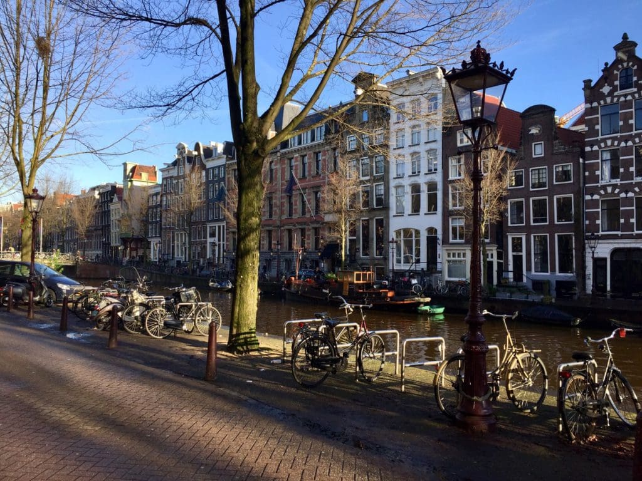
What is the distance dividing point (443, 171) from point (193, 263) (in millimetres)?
35148

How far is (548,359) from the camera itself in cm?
1620

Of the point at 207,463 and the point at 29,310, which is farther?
the point at 29,310

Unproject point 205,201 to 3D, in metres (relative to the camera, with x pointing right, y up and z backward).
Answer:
(-14.77, 5.03, -64.75)

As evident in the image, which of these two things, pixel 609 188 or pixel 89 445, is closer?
pixel 89 445

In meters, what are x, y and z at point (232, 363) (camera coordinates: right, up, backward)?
(-1.55, -2.15, -8.81)

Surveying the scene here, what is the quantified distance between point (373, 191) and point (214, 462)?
4022 centimetres

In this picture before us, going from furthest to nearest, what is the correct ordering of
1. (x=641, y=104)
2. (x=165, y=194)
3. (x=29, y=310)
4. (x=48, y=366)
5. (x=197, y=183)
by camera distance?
(x=165, y=194) > (x=197, y=183) > (x=641, y=104) > (x=29, y=310) > (x=48, y=366)

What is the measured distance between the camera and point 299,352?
7.60 meters

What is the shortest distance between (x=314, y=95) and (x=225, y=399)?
20.8ft

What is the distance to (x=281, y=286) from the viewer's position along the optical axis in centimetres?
4025

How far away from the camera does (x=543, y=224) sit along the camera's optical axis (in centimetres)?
3209

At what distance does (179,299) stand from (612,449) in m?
10.1

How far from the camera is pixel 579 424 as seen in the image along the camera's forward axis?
528 centimetres

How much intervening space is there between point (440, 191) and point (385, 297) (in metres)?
12.3

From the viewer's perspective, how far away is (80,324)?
13875mm

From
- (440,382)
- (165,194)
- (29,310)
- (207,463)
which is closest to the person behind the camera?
(207,463)

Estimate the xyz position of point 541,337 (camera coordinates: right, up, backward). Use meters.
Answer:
(9.02, -3.97, -20.64)

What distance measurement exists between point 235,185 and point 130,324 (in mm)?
43522

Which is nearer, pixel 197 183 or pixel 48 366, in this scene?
pixel 48 366

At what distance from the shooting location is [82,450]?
4570 mm

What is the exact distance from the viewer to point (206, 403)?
6.27 m

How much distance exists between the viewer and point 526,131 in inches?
1308
